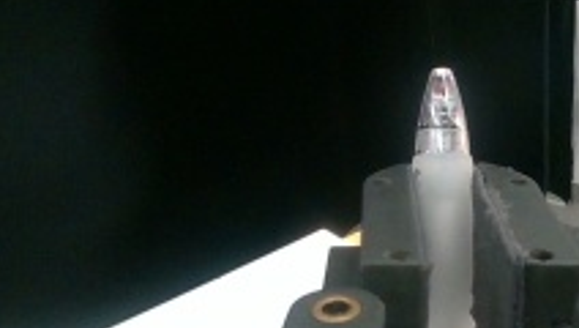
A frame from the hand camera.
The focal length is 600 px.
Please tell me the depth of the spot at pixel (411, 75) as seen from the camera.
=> roughly 1.401 m
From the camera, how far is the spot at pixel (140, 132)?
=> roughly 1.183 m
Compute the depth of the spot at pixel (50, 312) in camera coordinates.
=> roughly 1.166 m
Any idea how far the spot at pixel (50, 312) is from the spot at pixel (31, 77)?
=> roughly 0.426 m
